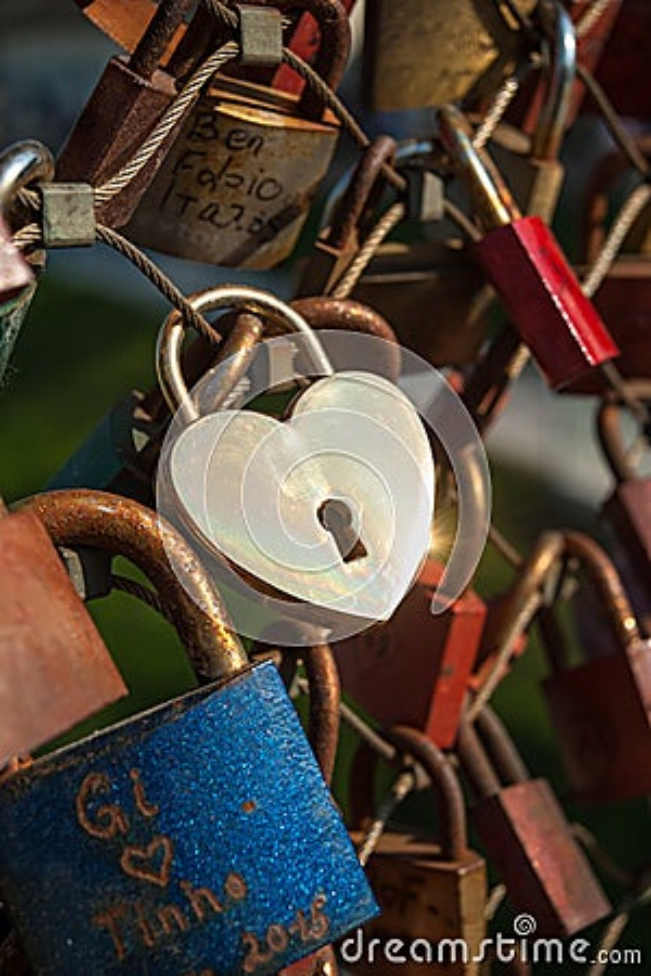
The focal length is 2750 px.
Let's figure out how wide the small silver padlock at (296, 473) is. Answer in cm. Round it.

For the small silver padlock at (296, 473), the width is 4 cm.

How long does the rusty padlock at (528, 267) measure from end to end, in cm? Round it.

A ruler laid along the rusty padlock at (528, 267) would read about 6 cm.

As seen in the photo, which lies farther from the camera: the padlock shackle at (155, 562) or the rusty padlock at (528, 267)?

As for the padlock shackle at (155, 562) and the rusty padlock at (528, 267), the farther away is the rusty padlock.

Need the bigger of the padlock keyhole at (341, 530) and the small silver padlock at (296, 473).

Looking at the padlock keyhole at (341, 530) and the small silver padlock at (296, 473), the one that is larger in reality is the small silver padlock.

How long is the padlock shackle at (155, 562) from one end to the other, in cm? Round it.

The longest visible dimension of the padlock shackle at (155, 562) is 4 cm.

